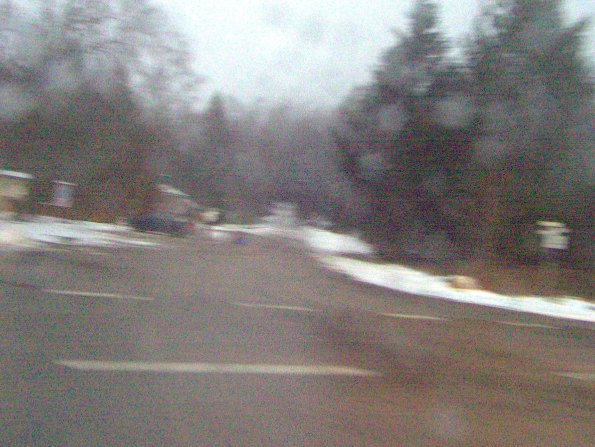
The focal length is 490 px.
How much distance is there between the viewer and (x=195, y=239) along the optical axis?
29.3 metres

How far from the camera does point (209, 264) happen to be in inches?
611

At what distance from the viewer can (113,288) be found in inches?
345

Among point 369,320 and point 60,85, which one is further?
point 60,85

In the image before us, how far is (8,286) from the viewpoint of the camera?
7769 millimetres

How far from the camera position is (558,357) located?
735 cm

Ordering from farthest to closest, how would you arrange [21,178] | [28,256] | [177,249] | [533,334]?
[21,178]
[177,249]
[28,256]
[533,334]

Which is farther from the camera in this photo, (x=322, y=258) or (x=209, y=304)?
(x=322, y=258)

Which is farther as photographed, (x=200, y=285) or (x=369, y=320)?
(x=200, y=285)

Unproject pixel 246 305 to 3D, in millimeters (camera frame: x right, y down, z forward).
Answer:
(-886, 1367, 8532)

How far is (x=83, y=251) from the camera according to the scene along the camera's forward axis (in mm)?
14828

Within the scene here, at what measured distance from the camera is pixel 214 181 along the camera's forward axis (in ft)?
197

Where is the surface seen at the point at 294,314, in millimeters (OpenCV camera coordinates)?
(-56, 1505, 8437)

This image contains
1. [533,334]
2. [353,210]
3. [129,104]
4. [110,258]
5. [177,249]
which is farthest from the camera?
[353,210]

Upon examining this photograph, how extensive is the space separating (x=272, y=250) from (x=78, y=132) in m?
13.3

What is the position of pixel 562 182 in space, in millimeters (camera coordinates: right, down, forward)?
(15501, -2286, 28384)

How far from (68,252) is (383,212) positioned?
2097 cm

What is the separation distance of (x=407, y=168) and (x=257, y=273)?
18.0m

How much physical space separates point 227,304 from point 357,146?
28.1m

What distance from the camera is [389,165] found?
3031 cm

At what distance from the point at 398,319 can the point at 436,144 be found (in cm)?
2502

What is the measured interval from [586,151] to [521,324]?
25.6 m

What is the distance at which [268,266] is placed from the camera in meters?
18.1
